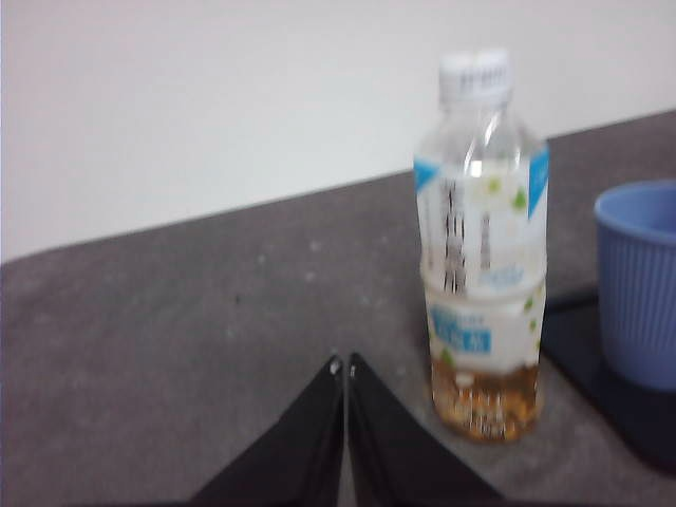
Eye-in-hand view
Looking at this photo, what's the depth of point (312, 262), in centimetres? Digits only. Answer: 52.1
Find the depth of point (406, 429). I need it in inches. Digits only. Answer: 3.3
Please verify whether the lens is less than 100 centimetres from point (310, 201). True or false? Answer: True.
